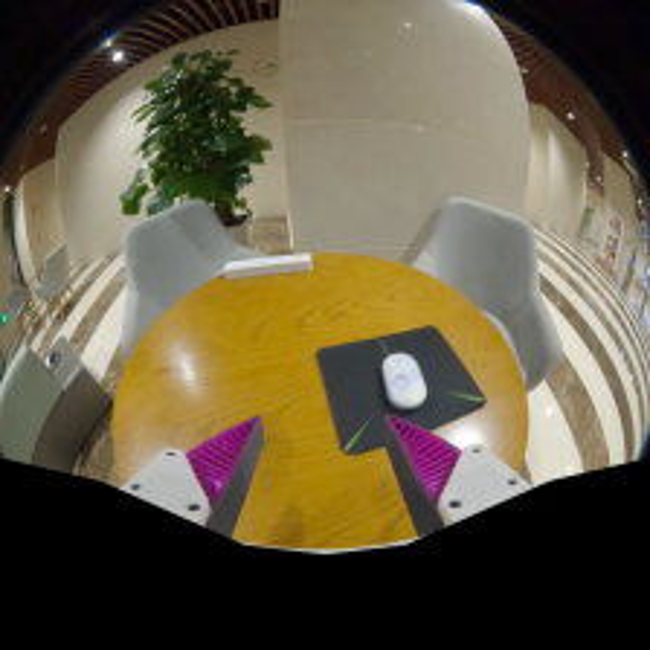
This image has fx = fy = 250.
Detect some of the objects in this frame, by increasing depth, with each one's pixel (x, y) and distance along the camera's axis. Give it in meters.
white computer mouse: [404, 378]; 0.360 m
black mouse pad: [358, 404]; 0.362 m
white power strip: [300, 262]; 0.640 m
gray chair: [486, 253]; 0.941 m
gray chair: [187, 245]; 1.051 m

